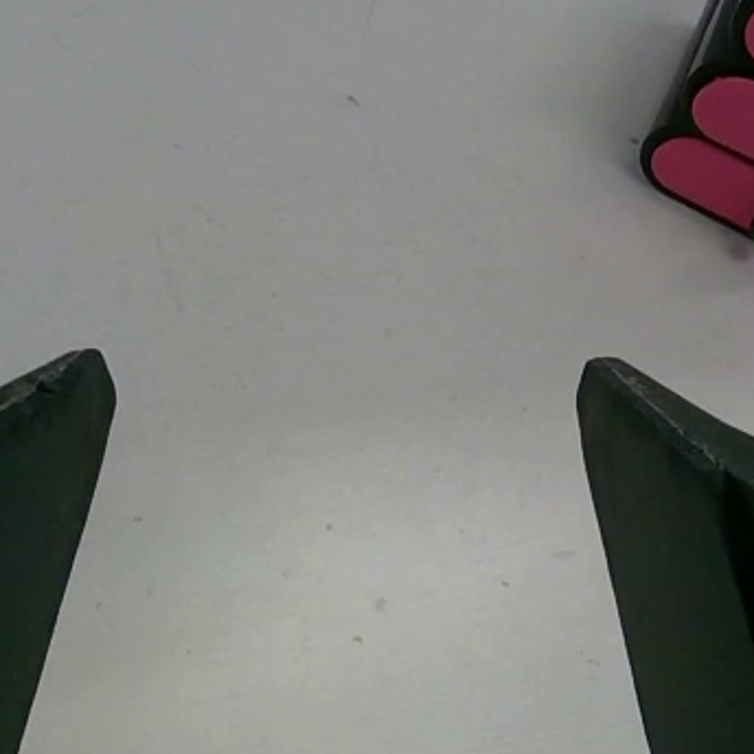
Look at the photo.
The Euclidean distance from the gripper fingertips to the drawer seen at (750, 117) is 17.5 inches.
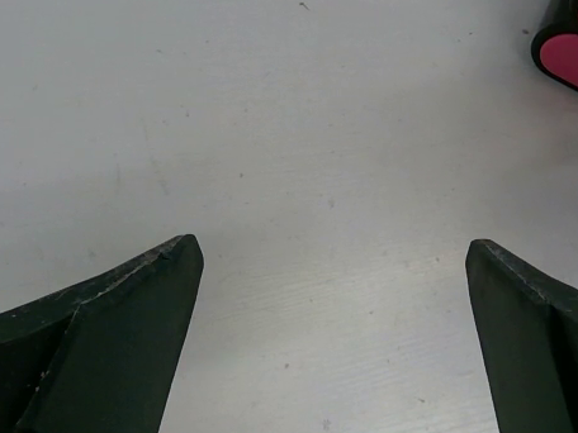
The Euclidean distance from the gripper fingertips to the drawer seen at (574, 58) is 13.8 inches.
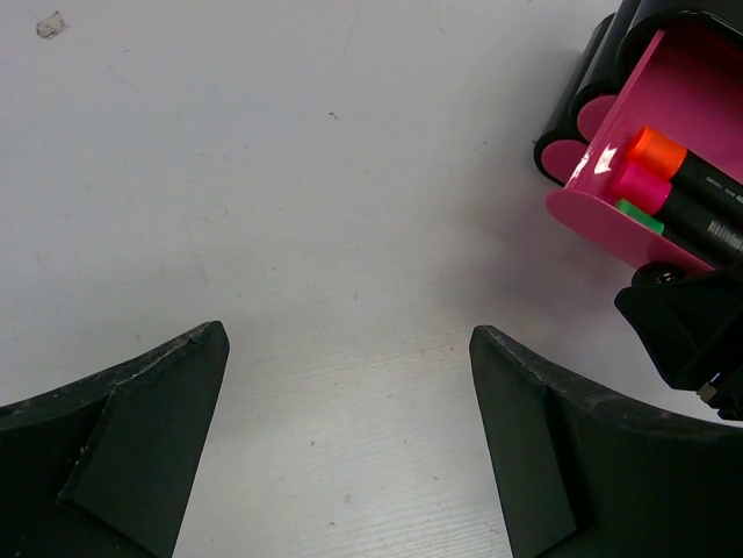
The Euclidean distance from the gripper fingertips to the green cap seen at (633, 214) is 9.6 inches.
